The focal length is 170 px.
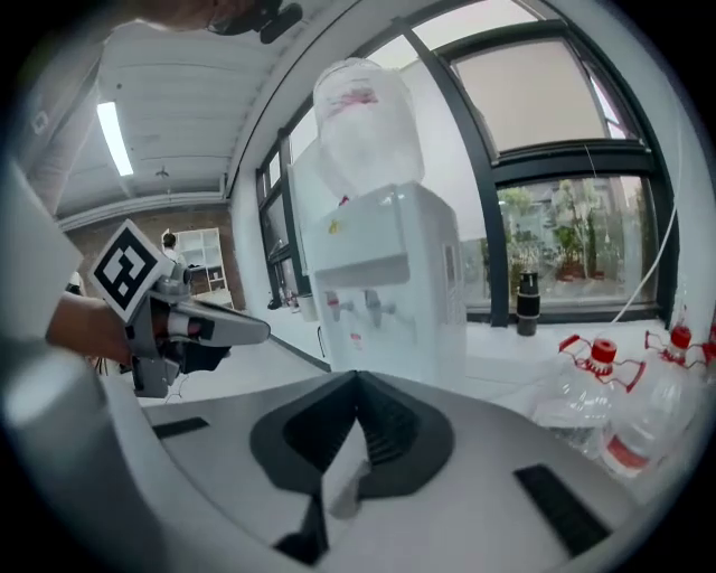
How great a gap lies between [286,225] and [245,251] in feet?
3.368

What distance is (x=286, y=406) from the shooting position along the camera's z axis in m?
0.060

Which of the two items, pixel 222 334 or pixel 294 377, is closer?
pixel 222 334

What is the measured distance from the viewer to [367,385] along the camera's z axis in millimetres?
93

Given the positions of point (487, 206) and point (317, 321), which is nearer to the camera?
point (487, 206)

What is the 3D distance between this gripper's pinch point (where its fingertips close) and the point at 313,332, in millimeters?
1180

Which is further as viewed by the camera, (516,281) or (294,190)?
(294,190)

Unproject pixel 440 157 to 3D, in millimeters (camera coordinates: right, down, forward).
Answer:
(408, -669, 690)

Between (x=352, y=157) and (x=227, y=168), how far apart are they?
3410 mm

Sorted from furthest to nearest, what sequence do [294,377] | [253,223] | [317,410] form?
[253,223]
[294,377]
[317,410]

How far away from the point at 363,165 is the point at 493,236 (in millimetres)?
619

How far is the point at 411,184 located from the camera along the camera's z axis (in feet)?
0.654

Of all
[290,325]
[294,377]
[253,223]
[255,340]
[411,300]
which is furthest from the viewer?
[253,223]

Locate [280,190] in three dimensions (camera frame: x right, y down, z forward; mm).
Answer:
(-978, -1184, 1781)

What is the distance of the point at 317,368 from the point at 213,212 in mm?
3423

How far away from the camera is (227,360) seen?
60.56 inches

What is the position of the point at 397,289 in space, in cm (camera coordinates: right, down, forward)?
(6.4, 0.3, 28.4)

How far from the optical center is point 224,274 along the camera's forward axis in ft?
8.185

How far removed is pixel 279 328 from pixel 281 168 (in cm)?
177.9

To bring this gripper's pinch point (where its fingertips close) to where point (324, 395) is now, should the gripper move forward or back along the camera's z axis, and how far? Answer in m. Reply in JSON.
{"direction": "back", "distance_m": 0.031}

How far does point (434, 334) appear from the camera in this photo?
226 mm

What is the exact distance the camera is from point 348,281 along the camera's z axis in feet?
1.186

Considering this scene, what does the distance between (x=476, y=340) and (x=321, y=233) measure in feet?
2.232

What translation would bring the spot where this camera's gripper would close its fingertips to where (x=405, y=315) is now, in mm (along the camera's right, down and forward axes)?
(85, -6, 177)

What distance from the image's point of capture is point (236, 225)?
94.20 inches

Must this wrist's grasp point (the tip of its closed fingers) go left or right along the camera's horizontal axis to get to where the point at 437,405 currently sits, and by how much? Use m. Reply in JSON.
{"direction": "right", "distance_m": 0.041}

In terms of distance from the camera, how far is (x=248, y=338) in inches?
6.42
